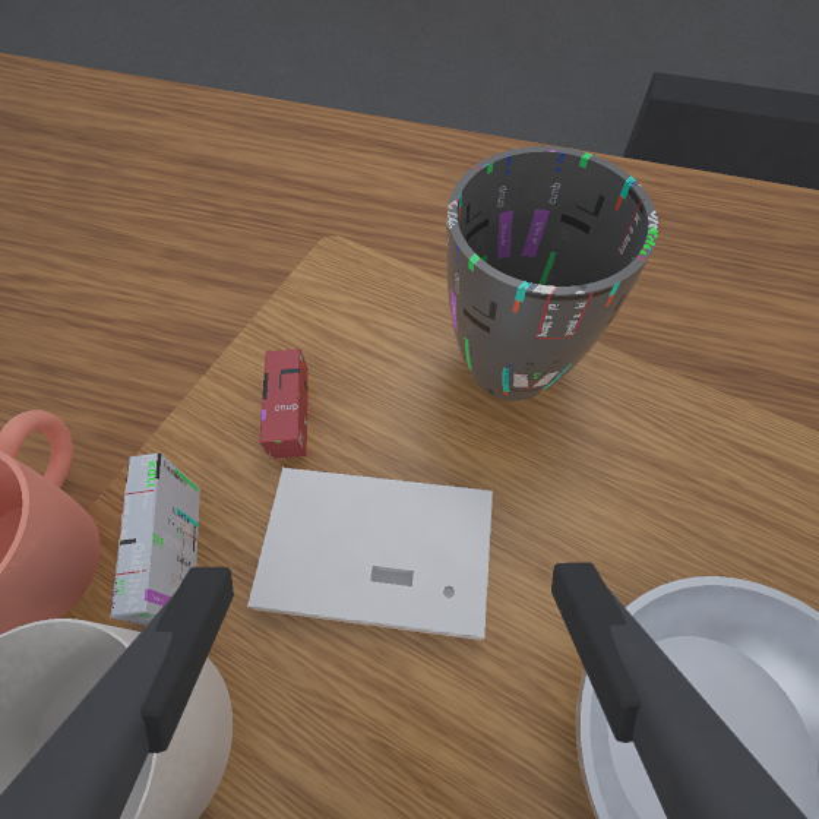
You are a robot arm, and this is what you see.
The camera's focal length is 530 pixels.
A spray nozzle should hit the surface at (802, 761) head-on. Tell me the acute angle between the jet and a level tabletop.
90°
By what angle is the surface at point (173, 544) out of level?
90°
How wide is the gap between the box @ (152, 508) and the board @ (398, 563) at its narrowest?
0.030 m
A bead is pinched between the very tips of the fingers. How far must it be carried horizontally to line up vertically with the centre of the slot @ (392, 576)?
0.029 m
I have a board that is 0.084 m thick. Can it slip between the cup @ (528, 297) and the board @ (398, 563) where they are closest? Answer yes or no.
No
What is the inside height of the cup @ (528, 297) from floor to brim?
0.109 m
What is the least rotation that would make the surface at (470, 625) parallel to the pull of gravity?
90°
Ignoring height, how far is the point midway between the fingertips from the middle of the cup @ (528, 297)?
0.169 m
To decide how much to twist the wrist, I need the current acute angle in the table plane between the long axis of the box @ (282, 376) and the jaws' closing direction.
87°
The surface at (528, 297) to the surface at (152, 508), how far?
0.185 m
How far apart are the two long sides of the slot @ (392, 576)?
0.007 m
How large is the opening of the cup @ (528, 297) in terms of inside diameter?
0.080 m
